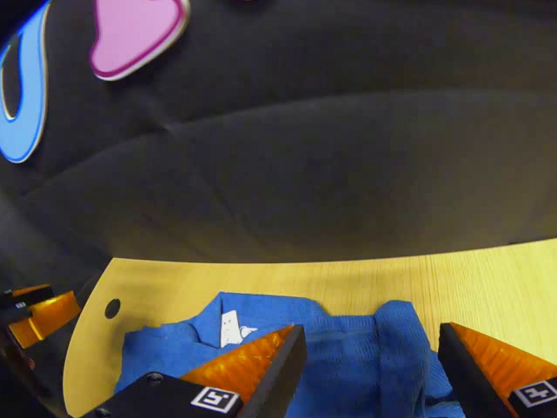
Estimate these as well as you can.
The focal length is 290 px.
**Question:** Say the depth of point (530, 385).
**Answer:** 4.4 centimeters

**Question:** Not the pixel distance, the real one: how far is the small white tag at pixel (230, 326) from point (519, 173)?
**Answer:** 37.6 centimeters

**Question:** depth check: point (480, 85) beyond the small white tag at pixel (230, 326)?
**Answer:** No

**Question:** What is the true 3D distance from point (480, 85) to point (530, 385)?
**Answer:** 18.4 centimeters

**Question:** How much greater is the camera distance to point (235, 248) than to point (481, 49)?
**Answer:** 27.9 centimeters

